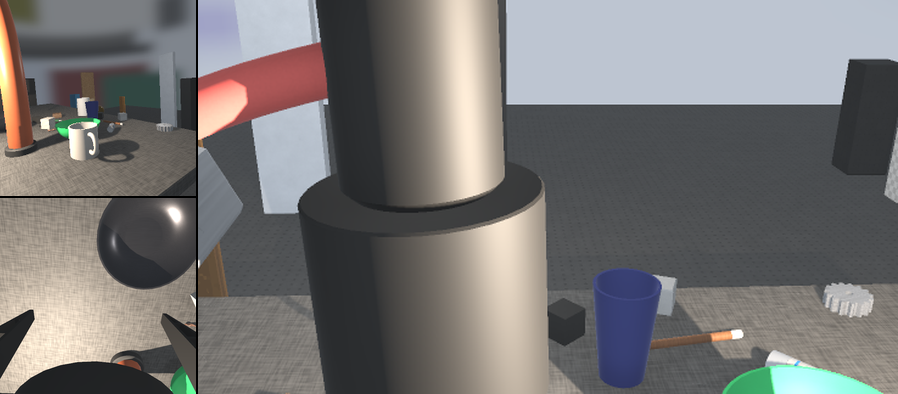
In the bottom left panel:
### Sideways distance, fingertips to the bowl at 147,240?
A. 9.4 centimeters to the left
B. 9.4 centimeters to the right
B

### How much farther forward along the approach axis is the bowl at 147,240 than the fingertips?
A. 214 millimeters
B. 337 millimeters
A

